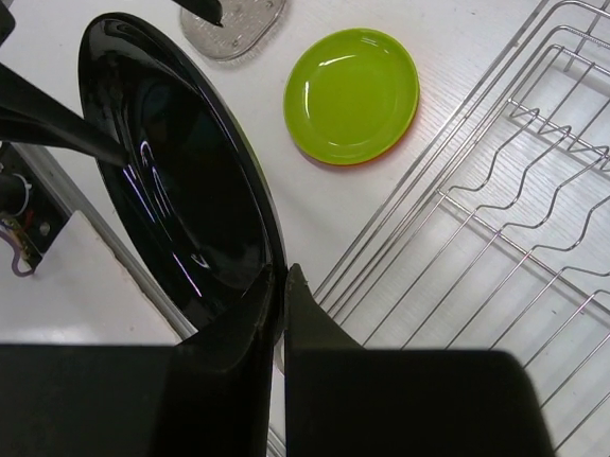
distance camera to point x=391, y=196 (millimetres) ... 445
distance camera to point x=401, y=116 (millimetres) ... 439
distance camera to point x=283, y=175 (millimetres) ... 495
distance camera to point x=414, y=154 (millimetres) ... 443
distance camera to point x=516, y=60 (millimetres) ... 414
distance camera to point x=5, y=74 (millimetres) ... 154
